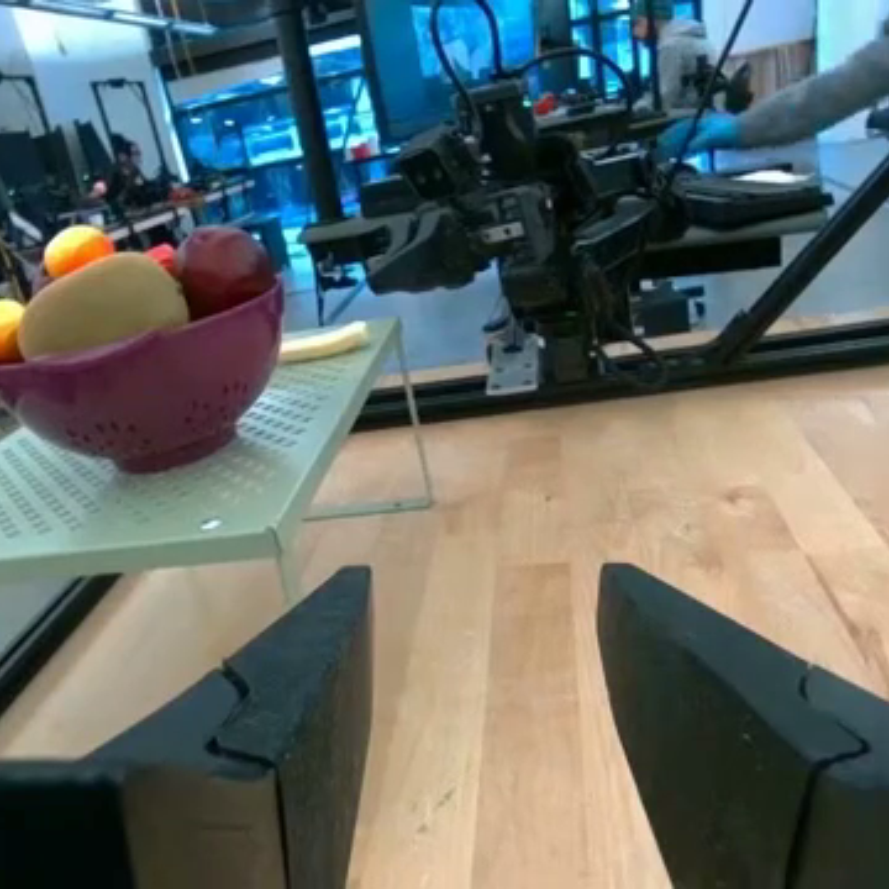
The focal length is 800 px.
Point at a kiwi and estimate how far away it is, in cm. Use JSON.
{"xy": [117, 300], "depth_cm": 32.6}
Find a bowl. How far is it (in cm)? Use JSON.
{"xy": [139, 403], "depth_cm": 33.7}
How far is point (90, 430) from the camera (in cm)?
34.5
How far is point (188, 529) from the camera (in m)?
0.32
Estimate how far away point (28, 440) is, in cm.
49.0
